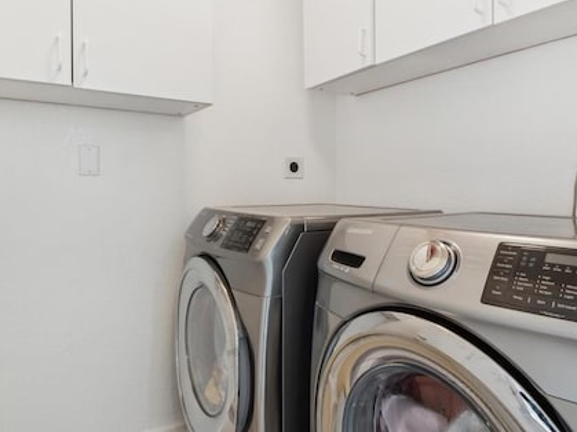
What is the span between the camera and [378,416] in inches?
38.3

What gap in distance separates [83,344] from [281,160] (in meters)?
1.17

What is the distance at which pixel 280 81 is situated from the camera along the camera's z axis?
211cm

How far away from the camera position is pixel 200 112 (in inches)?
74.7

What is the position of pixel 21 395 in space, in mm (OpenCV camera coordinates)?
(-978, 654, 1592)

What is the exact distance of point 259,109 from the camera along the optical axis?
2.05m

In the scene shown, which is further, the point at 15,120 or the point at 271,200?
the point at 271,200

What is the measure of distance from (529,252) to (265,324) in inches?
27.2

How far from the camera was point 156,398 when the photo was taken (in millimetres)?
1855

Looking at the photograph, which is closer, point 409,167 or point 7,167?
point 7,167

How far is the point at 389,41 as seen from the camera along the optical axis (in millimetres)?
1515

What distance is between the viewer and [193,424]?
60.6 inches

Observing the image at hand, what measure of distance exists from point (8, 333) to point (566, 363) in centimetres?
170

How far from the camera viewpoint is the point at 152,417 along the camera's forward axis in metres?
1.85

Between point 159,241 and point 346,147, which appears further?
point 346,147

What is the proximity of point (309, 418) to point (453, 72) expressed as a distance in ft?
4.42

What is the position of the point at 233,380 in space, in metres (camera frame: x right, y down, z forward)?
(-0.16, 0.46, 1.24)

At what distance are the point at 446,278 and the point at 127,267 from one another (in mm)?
1365

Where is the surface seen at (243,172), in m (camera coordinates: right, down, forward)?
(-0.21, -0.21, 2.01)

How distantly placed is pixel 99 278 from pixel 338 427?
1162 millimetres

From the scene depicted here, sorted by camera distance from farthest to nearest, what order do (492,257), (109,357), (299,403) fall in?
(109,357) → (299,403) → (492,257)

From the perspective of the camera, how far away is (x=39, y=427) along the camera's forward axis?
1.63m

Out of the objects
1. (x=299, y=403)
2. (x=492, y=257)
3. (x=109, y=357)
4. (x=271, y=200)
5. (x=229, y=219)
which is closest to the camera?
(x=492, y=257)
